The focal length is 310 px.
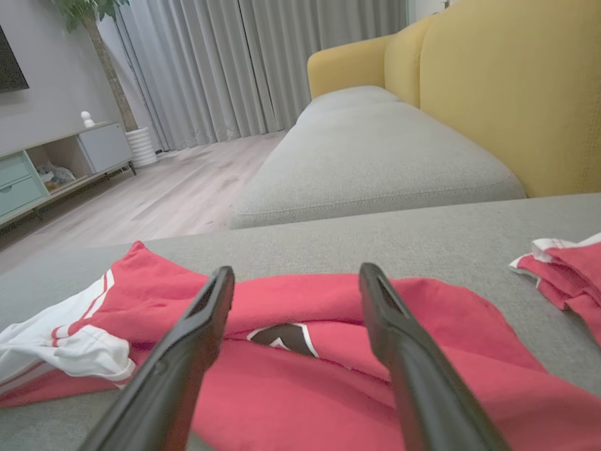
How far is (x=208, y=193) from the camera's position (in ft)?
6.294

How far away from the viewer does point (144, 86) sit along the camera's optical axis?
3.553 metres

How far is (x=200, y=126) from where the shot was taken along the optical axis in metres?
3.684

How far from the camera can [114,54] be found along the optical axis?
10.676 ft

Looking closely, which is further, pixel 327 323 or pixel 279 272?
pixel 279 272

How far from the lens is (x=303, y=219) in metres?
0.575

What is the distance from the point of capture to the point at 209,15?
10.520ft

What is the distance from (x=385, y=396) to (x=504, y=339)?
7.1 centimetres

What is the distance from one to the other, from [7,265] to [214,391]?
1946mm

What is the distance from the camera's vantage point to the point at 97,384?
200mm

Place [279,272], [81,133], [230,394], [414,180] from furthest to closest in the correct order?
[81,133], [414,180], [279,272], [230,394]

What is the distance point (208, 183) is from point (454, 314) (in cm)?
208.8

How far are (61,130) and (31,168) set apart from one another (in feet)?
2.478

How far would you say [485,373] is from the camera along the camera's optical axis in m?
0.136

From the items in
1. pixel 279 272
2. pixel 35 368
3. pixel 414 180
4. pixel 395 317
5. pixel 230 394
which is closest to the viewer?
pixel 395 317

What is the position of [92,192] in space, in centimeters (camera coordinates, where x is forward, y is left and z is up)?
(257.4, 176.2, 28.0)

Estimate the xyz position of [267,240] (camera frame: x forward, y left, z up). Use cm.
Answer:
(37.1, 4.0, -1.8)

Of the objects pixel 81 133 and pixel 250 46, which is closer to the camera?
pixel 81 133

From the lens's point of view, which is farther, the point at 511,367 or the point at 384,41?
the point at 384,41

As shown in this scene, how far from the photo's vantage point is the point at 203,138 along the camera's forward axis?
3.744 m

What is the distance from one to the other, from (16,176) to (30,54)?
1.172m

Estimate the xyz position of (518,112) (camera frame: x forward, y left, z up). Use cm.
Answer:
(57.8, -39.7, 20.5)

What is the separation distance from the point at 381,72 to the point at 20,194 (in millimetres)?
2597
